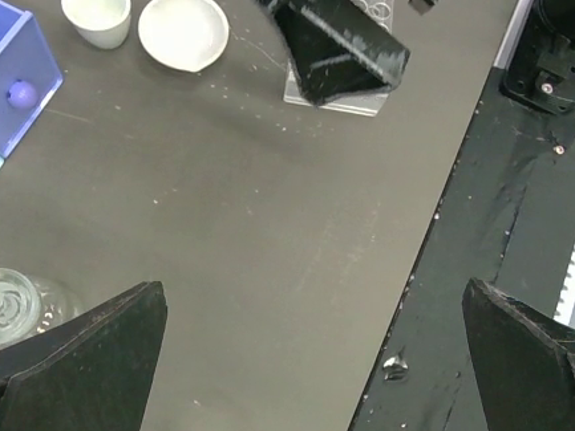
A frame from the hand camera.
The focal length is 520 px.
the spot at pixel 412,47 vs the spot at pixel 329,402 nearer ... The spot at pixel 329,402.
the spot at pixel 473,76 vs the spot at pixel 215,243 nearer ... The spot at pixel 215,243.
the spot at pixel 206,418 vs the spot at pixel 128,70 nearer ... The spot at pixel 206,418.
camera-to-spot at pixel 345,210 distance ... 39.4 centimeters.
